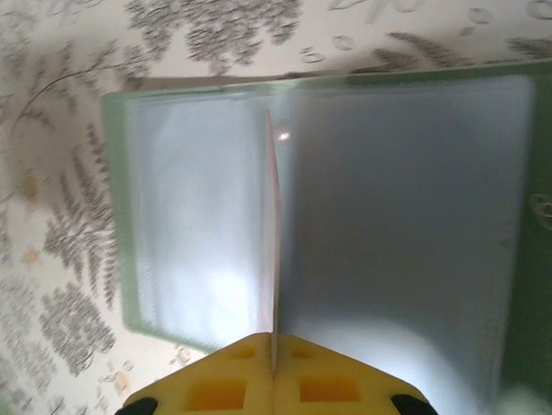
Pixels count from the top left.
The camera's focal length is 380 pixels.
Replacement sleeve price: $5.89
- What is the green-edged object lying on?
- A plant-patterned surface
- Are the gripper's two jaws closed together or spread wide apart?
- They are closed together.
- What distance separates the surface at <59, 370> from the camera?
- 23.0 centimetres
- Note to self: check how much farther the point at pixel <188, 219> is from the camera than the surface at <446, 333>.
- 4.5 centimetres
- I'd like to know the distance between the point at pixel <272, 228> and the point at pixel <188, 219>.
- 4.0 centimetres
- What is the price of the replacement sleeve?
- The replacement sleeve costs $5.89.
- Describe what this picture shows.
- A yellow gripper holds a thin, flat item edge-on above a green-bordered object with a shiny grey surface, which lies on a cloth patterned with plants.
